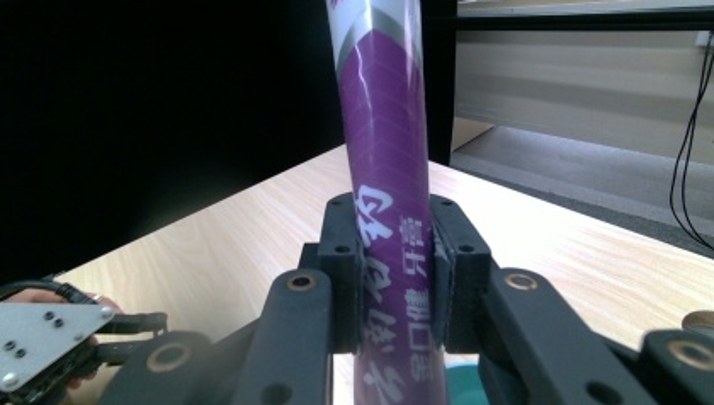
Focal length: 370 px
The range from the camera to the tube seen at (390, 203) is 8 centimetres.
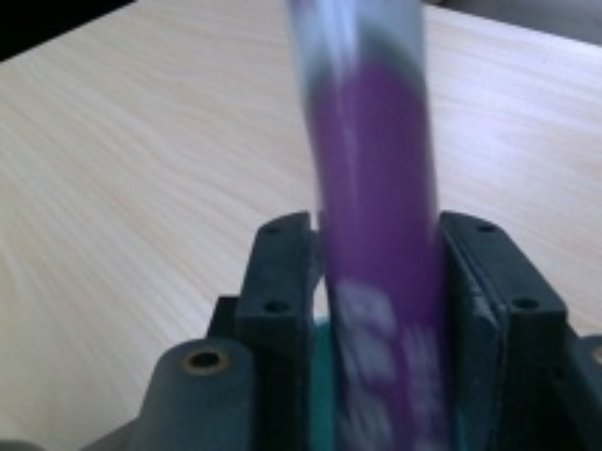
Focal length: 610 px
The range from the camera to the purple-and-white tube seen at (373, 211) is 8 centimetres.
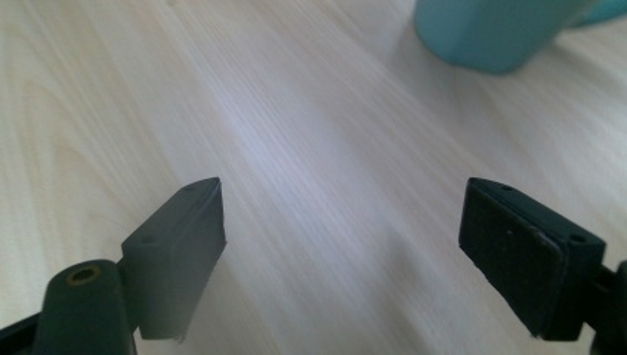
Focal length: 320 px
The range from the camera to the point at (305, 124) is 16 centimetres.
